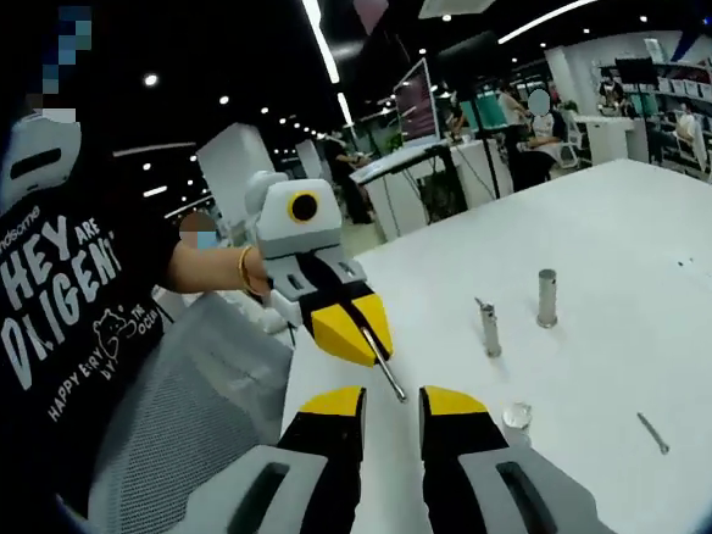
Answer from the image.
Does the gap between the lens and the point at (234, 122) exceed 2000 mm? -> yes
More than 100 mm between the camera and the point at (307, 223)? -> yes
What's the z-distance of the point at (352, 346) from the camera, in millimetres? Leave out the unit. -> 141
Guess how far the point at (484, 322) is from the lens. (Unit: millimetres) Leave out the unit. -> 212
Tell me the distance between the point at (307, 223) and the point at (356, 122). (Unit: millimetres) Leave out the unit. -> 5152
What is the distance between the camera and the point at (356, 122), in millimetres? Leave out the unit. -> 4532
